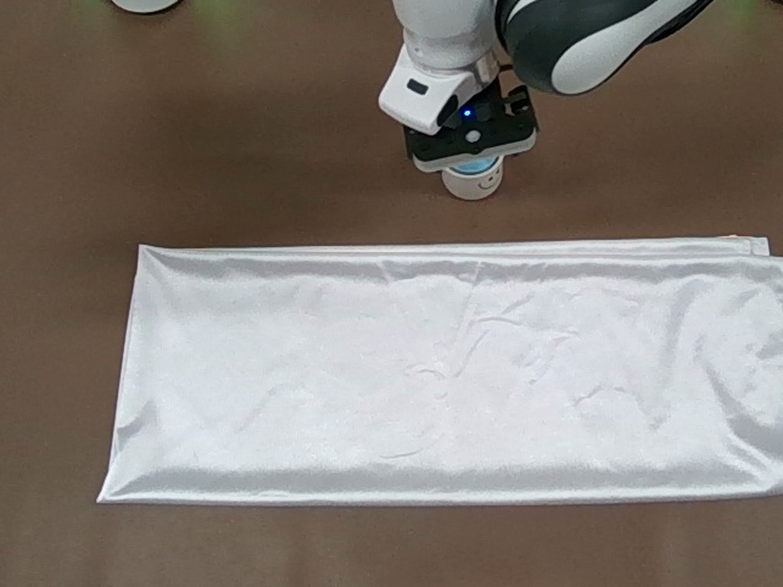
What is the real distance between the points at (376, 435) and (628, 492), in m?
0.326
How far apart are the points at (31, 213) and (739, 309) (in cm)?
101.0
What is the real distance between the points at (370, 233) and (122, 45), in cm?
51.2
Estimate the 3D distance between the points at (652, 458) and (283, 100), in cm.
74.1
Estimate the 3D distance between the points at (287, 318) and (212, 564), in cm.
32.1
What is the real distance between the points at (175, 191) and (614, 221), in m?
0.636
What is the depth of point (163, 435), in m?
1.043
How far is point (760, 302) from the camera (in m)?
1.080
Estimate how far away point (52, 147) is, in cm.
119.3
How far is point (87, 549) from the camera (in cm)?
100.2
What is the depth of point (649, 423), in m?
1.031
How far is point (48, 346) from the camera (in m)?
1.094
